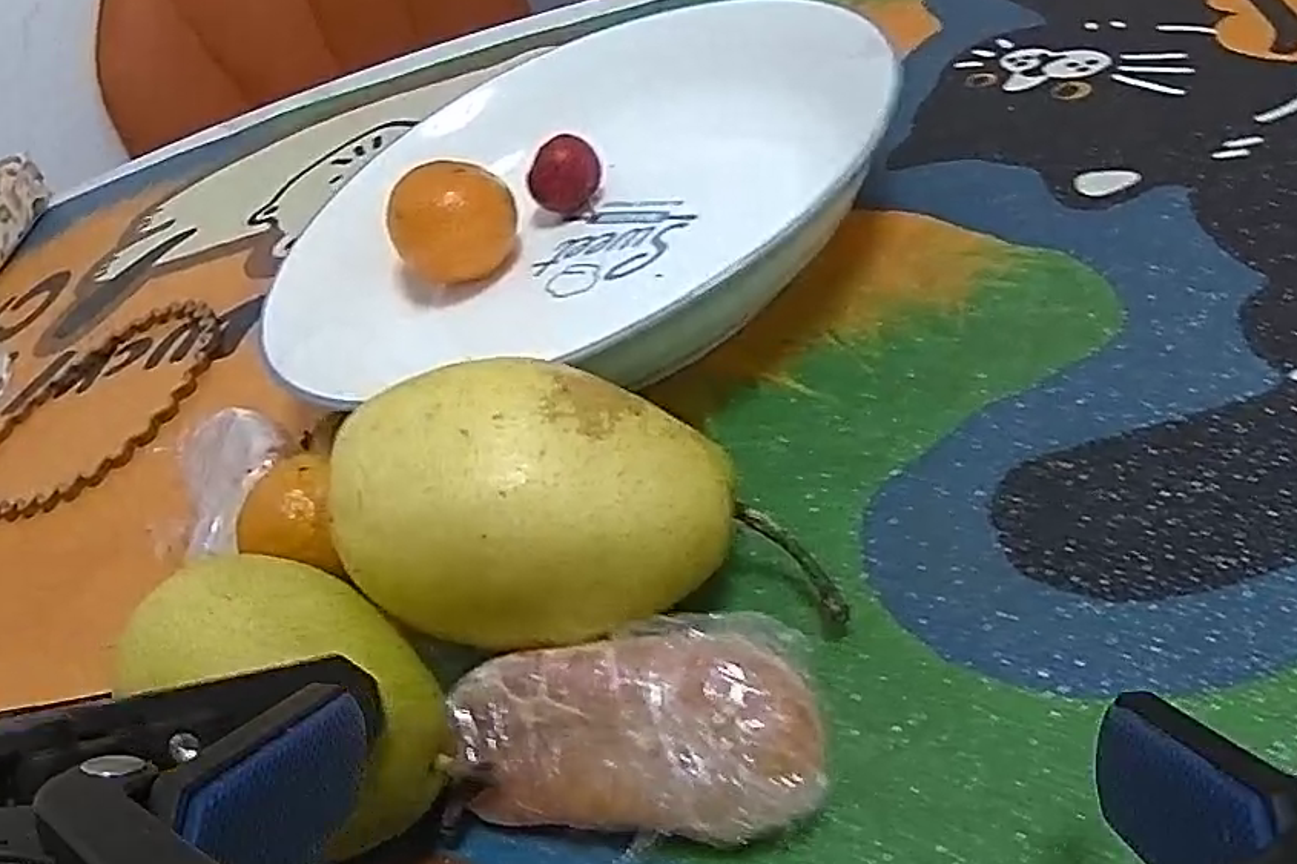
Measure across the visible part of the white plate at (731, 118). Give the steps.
Physical span ≈ 19.2 cm
Edges: (300, 394), (887, 42)
Apparent span = sqrt((887 - 300)^2 + (394 - 42)^2) = 684 px
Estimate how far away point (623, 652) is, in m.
0.20
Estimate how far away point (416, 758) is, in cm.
19.7
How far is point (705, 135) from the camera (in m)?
0.38
